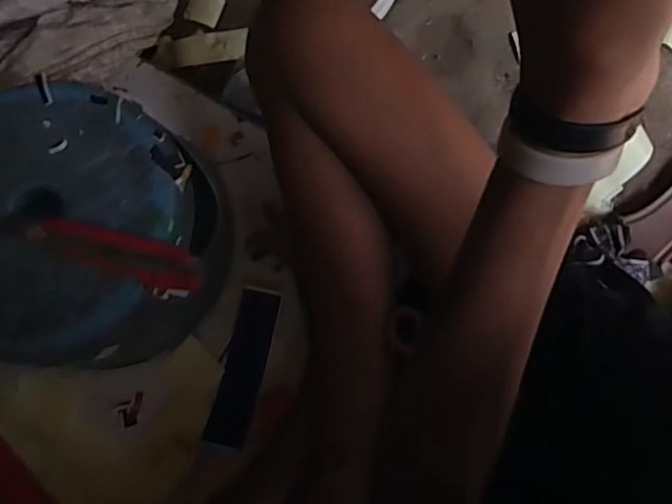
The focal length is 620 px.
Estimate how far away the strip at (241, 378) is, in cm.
62.3
